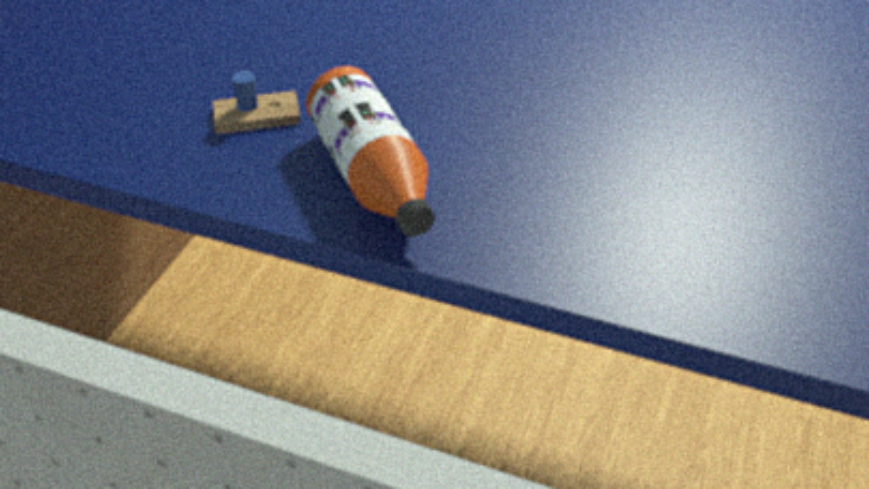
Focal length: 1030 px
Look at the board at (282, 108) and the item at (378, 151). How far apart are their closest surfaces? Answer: 2.4 centimeters.
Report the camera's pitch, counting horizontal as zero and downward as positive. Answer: 42 deg.
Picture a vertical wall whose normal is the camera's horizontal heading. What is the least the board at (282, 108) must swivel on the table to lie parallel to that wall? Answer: 12 deg.
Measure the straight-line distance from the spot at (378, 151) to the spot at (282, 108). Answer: 18.8 centimeters.
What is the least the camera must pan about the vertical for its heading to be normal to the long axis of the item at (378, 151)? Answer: 67 deg.
